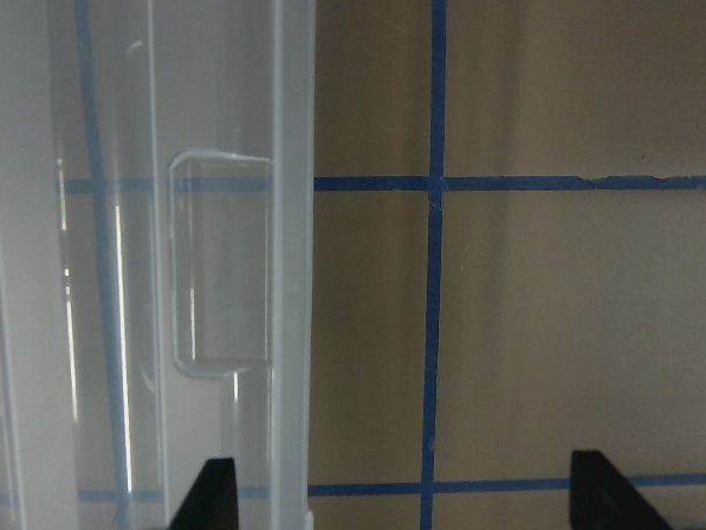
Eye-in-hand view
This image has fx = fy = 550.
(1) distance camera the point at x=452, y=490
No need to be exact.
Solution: Estimated at 44 centimetres.
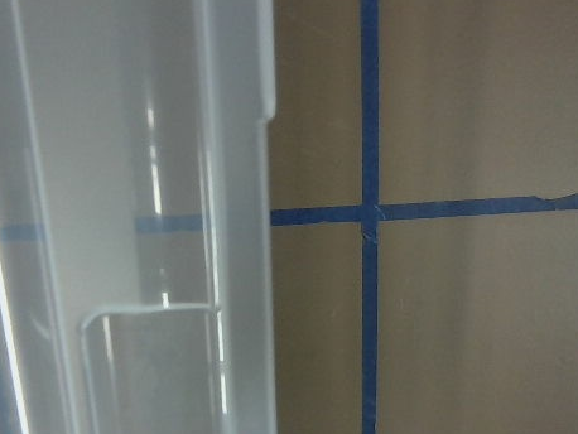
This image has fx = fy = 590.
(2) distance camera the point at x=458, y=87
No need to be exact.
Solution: Estimated at 34 centimetres.
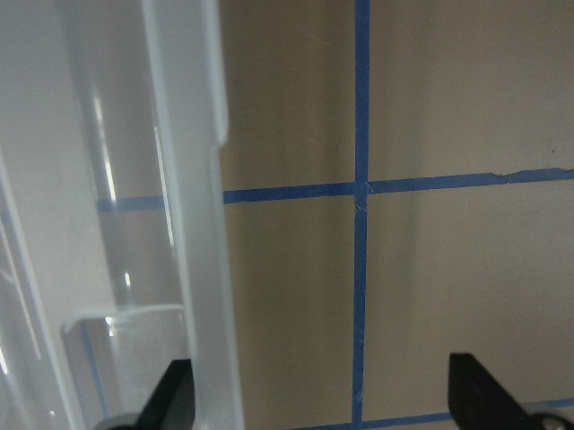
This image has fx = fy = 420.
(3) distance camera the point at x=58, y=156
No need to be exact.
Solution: Estimated at 29 centimetres.
